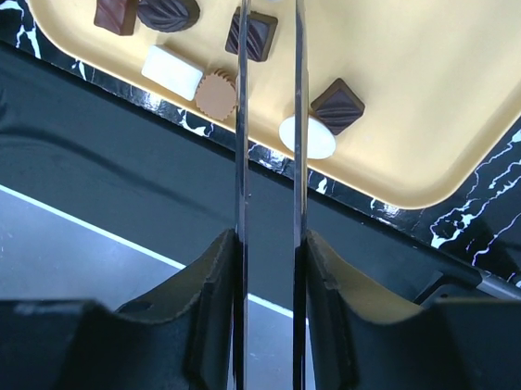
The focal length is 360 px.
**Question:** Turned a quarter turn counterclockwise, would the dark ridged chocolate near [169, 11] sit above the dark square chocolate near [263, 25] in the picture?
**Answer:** no

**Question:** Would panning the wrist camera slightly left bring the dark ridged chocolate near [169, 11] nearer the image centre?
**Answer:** yes

